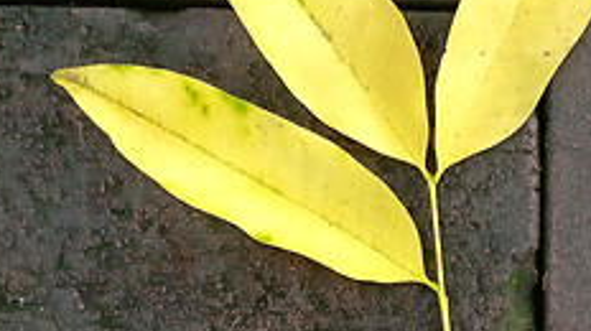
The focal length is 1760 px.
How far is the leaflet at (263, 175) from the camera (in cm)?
41.3
